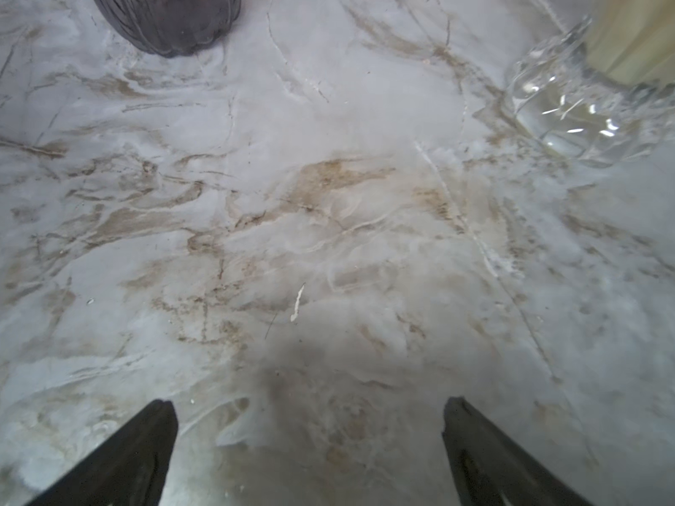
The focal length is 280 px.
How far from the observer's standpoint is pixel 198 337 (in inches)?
5.40

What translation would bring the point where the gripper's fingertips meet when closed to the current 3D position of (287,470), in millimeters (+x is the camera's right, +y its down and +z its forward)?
(-13, 38, 27)

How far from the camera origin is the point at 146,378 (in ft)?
0.425

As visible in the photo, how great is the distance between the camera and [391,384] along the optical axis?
0.448 feet

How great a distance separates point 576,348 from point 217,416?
172 mm

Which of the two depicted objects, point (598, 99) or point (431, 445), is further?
point (598, 99)

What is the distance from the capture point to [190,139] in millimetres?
177

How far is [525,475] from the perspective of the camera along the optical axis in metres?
0.067

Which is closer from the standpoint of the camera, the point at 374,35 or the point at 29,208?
the point at 29,208

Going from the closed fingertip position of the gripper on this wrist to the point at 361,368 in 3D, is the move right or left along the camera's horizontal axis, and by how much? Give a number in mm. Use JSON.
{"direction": "right", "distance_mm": 20}

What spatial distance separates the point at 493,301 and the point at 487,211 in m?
0.048

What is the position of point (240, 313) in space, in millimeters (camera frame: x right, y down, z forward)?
(-51, 29, 143)

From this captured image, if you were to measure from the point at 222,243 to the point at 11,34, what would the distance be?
259 mm

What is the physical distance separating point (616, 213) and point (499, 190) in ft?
0.203

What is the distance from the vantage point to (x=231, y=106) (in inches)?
7.36

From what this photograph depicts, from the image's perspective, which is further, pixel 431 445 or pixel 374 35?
pixel 374 35

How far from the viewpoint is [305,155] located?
0.579ft

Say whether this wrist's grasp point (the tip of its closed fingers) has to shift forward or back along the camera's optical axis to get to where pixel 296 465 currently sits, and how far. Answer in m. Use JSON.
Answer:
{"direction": "forward", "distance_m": 0.028}

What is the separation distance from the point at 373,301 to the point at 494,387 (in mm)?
65

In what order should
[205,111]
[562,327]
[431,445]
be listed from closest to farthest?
[431,445] < [562,327] < [205,111]

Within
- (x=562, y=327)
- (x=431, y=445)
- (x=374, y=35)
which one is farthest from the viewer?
(x=374, y=35)

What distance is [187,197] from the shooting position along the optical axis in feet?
0.534

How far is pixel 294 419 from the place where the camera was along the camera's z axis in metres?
0.129

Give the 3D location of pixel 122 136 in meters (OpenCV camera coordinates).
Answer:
(-0.144, -0.072, 0.175)

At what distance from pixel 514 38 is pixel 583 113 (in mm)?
88

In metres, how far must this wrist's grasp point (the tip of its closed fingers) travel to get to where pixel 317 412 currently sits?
0.040

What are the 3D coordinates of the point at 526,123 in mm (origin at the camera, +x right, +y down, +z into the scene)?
(115, -75, 188)
